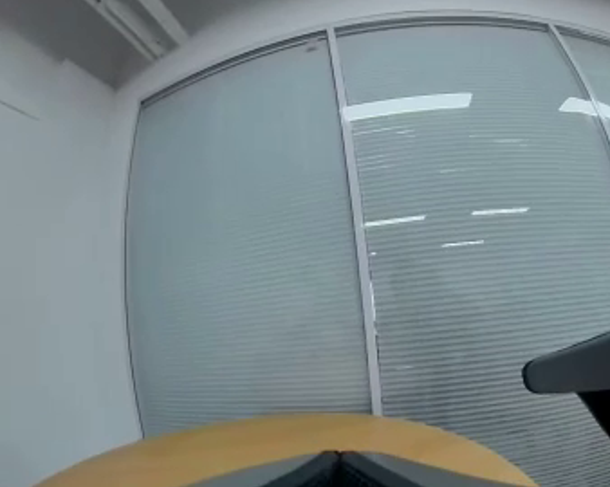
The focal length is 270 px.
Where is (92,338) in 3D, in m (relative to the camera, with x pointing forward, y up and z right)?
(1.076, -0.379, -1.013)

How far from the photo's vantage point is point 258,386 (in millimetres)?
913

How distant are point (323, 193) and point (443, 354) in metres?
0.719

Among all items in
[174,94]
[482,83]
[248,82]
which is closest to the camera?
[482,83]

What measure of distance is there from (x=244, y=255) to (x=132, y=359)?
76.1 centimetres

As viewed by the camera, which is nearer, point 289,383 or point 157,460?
point 157,460

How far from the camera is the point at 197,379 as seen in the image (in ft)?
3.254

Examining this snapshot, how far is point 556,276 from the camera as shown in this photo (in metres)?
0.727

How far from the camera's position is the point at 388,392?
0.781 metres

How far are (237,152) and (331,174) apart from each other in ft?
1.462

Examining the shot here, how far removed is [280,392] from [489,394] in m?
0.752

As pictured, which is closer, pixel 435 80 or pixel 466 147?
pixel 466 147

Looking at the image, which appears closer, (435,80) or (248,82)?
(435,80)

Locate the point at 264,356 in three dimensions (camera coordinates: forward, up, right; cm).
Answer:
(93.9, -40.8, -15.8)

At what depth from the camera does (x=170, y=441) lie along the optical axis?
24.91 inches

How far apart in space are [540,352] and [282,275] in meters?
0.973

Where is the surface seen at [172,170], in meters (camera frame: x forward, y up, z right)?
(1.318, 0.374, -0.641)

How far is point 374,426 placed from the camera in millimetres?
604

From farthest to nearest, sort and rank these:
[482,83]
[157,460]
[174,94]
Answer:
[174,94], [482,83], [157,460]

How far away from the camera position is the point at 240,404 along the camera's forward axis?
2.994 ft

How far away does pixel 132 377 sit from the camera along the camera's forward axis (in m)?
1.088

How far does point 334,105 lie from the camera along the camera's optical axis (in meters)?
1.151

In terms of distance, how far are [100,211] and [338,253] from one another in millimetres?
1305
